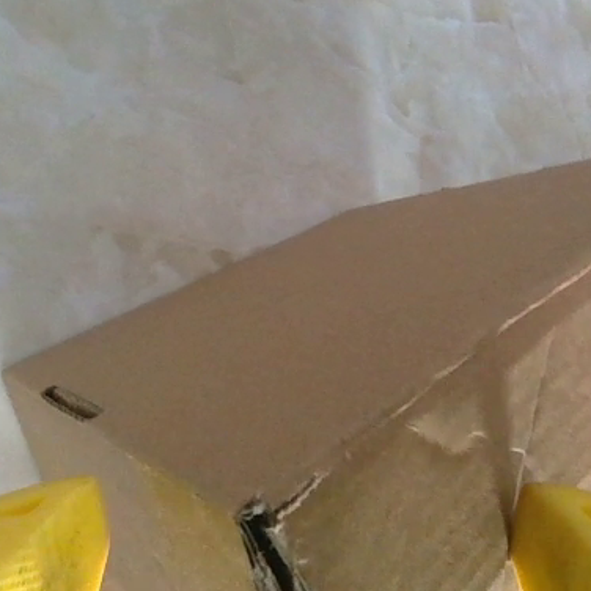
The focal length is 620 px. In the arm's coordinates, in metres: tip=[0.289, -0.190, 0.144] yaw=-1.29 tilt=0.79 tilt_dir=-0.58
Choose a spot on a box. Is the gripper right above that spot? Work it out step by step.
Box: pixel (313, 429)
Going straight down, the gripper lands at: (310, 510)
Gap right in the image ≈ -0.004 m
Gap up in the image ≈ 0.014 m
Image right, in the arm's axes = (cos(yaw), sin(yaw)) = (cos(-1.29), sin(-1.29)) = (0.277, -0.961)
Image up, in the arm's axes = (-sin(yaw), cos(yaw)) = (0.961, 0.277)
Move = gap right × image right + gap up × image up = -0.004 × (0.277, -0.961) + 0.014 × (0.961, 0.277) = (0.012, 0.008) m
New position = tip + move = (0.289, -0.190) + (0.012, 0.008) = (0.301, -0.182) m
Distance to move = √(0.012² + 0.008²) = 0.014 m
Lined up (within 0.02 m)? 0.014 < 0.02, so yes
